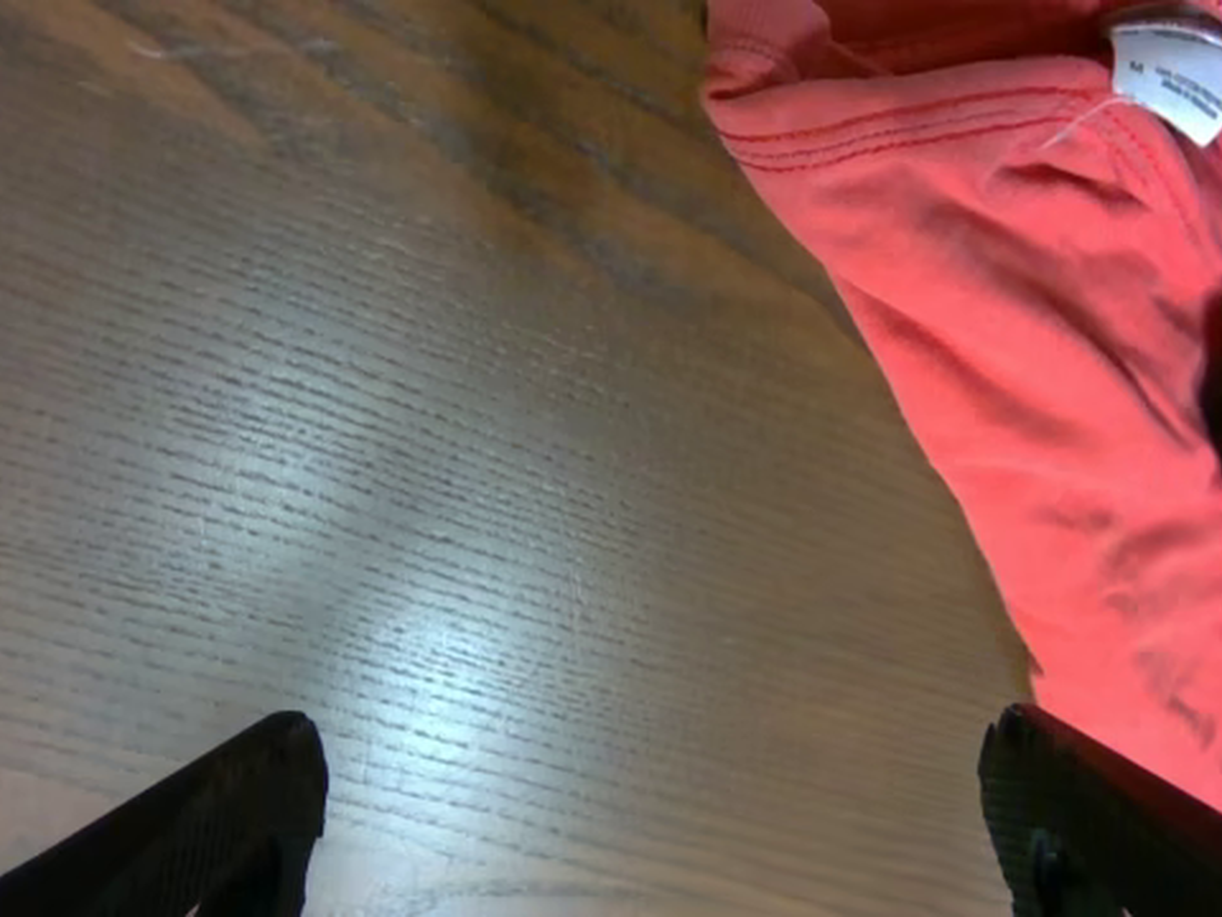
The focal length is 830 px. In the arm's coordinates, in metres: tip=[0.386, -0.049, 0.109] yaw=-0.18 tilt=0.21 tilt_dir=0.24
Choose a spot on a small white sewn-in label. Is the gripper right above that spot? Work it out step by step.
Small white sewn-in label: pixel (1185, 75)
Going straight down, the gripper lands at: (559, 423)
Gap right in the image ≈ 0.139 m
Gap up in the image ≈ 0.082 m
Image right, in the arm's axes = (cos(yaw), sin(yaw)) = (cos(-0.18), sin(-0.18)) = (0.984, -0.179)
Image up, in the arm's axes = (-sin(yaw), cos(yaw)) = (0.179, 0.984)
Move = gap right * image right + gap up * image up = 0.139 * (0.984, -0.179) + 0.082 * (0.179, 0.984) = (0.151, 0.056) m
New position = tip + move = (0.386, -0.049) + (0.151, 0.056) = (0.537, 0.007) m
Length of the move = sqrt(0.151^2 + 0.056^2) = 0.161 m
Lined up (within 0.02 m)? 0.161 >= 0.02, so no
